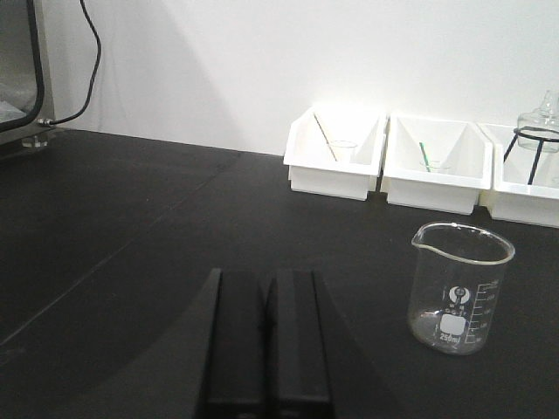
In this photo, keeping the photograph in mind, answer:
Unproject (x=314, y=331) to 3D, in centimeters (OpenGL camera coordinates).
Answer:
(0.9, -2.9, -8.8)

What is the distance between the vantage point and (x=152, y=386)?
69 mm

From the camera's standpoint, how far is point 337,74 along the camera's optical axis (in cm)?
86.5

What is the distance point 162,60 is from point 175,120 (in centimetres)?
13.0

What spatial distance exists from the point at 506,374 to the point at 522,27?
25.69 inches

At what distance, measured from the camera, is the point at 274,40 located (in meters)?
0.868

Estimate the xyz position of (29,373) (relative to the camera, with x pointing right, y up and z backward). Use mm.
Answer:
(-191, -144, -342)

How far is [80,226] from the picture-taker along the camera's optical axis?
1.918 feet

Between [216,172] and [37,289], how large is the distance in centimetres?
41.5

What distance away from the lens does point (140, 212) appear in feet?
2.081

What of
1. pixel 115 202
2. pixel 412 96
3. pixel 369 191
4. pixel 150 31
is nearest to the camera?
pixel 115 202

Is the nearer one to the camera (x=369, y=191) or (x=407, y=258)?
(x=407, y=258)

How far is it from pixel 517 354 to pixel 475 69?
1.929ft

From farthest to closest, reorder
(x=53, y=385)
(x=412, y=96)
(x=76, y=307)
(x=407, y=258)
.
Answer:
(x=412, y=96) > (x=407, y=258) > (x=76, y=307) > (x=53, y=385)

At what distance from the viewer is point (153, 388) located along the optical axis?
69 millimetres

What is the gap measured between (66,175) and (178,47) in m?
0.352

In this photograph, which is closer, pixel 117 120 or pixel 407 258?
pixel 407 258

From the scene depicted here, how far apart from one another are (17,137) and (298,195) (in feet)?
1.868

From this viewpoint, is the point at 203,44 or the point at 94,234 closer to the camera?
the point at 94,234

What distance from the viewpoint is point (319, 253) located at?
0.545 metres

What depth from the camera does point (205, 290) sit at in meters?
0.104

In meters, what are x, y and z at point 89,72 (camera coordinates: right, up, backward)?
(-0.408, 0.264, -0.971)

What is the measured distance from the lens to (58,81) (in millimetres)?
992
